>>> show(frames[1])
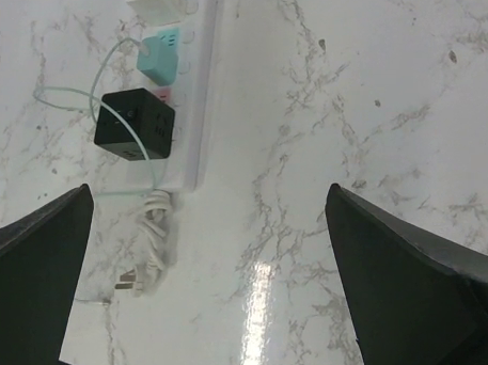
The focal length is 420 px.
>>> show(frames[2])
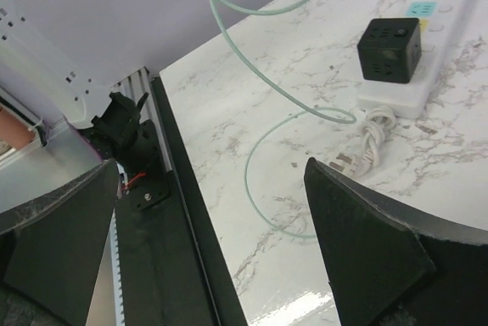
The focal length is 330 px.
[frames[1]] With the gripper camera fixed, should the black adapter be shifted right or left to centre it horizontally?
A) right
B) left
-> A
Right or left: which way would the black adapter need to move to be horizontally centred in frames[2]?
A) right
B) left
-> B
